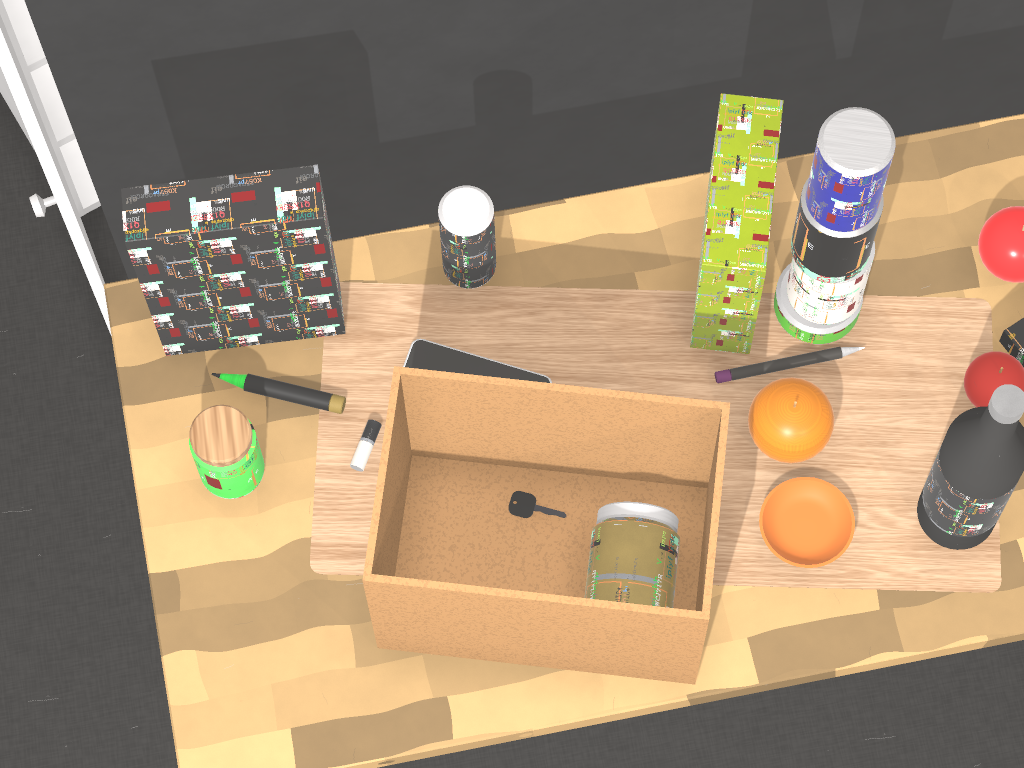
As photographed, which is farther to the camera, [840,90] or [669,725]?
[669,725]

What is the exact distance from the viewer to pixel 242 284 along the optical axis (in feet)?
7.950

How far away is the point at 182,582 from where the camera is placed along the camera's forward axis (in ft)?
8.127

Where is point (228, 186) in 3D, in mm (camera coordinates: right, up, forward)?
(-253, 176, 2323)

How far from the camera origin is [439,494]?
2.503 metres

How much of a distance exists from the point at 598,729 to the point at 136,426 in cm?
98.7

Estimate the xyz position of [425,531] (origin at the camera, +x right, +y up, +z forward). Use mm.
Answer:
(-83, -141, 2489)

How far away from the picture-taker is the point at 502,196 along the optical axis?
304.3 centimetres

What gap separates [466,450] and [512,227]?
25.5 cm

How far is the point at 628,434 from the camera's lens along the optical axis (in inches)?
94.05

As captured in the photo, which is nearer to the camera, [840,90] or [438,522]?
[438,522]

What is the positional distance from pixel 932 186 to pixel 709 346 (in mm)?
289

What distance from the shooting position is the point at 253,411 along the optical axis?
2539mm

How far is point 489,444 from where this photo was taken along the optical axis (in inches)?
96.87

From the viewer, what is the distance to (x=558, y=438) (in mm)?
2422

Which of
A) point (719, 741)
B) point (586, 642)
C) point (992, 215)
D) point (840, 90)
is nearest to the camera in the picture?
point (586, 642)

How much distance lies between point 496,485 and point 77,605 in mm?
1040
